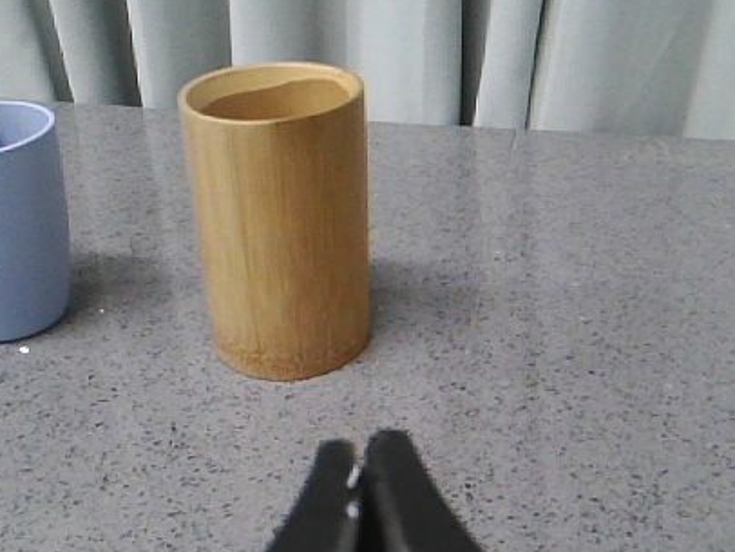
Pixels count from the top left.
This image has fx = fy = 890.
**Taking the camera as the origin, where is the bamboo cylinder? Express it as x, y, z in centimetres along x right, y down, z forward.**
(-3.3, -1.7, 37.1)

